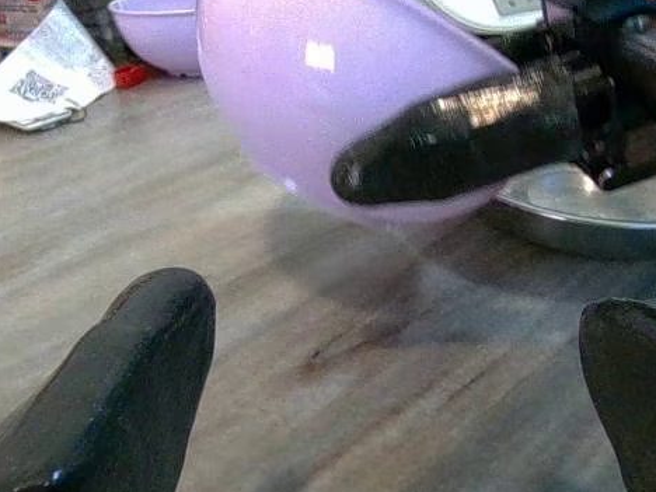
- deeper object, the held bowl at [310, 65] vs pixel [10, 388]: Pixel [10, 388].
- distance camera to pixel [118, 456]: 0.063 m.
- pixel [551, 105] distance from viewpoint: 0.134 m.
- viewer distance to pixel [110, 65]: 0.522 m.
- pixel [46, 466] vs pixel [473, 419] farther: Pixel [473, 419].
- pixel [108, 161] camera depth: 0.383 m.
